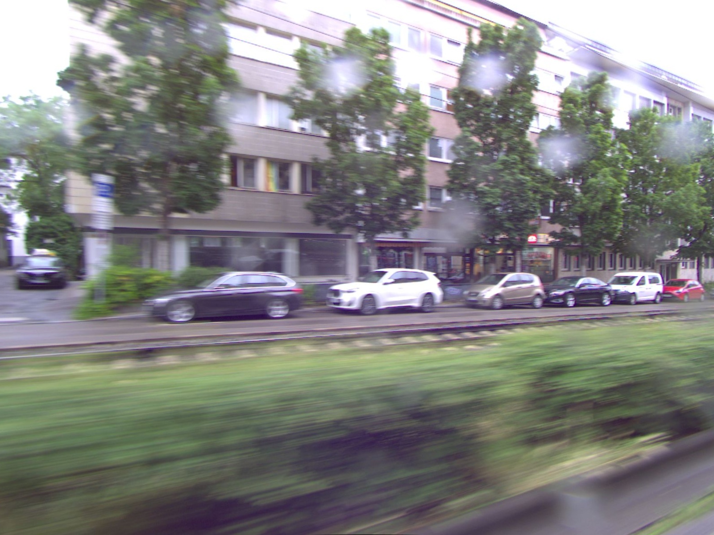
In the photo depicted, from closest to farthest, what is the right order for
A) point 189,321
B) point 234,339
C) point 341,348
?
point 341,348 → point 234,339 → point 189,321

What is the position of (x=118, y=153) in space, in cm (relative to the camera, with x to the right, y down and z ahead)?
(-836, -385, 1566)

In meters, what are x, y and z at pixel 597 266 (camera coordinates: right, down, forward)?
(19.23, -0.03, 34.65)

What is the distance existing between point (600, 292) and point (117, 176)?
22.3 metres

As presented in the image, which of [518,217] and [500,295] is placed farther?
[518,217]

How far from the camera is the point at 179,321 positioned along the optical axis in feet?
40.5

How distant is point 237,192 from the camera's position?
19.9 m

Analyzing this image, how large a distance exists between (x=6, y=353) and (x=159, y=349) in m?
2.30

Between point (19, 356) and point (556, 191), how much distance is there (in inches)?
1046

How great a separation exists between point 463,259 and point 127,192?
19.5m

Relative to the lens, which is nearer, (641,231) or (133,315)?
(133,315)

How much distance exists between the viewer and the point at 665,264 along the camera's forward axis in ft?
134

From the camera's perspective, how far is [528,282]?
1960cm

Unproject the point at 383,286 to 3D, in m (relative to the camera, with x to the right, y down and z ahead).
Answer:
(0.95, 0.68, 15.75)

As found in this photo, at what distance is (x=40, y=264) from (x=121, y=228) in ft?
16.5

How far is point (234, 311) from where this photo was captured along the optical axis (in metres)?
13.1

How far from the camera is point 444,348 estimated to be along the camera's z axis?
28.3 ft

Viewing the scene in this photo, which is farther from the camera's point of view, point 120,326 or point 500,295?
point 500,295

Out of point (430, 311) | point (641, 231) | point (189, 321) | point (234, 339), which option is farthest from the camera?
point (641, 231)

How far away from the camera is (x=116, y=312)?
13.4 metres

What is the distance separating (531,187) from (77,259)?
39958 millimetres

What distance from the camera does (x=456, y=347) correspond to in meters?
8.63

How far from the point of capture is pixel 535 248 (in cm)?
3106
